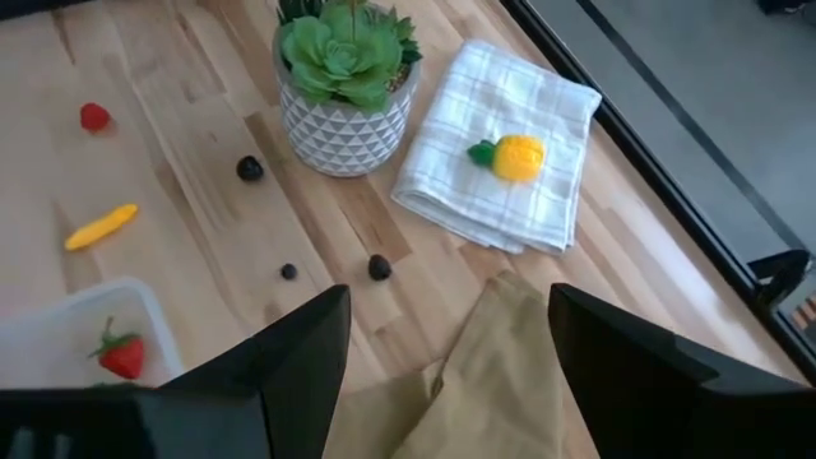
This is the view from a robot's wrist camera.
Input: What depth does the camera see the red strawberry-like berry near (120, 352) at?
Output: 333 millimeters.
Input: What depth does the camera see the cloth near (502, 97) at?
Output: 511 millimeters.
Input: For a two-finger grasp, how wide is the cloth near (502, 97)?
Output: 197 millimeters.
Input: I'm wondering how far the red strawberry-like berry near (120, 352) is from the cloth near (502, 97).
Output: 471 millimeters.
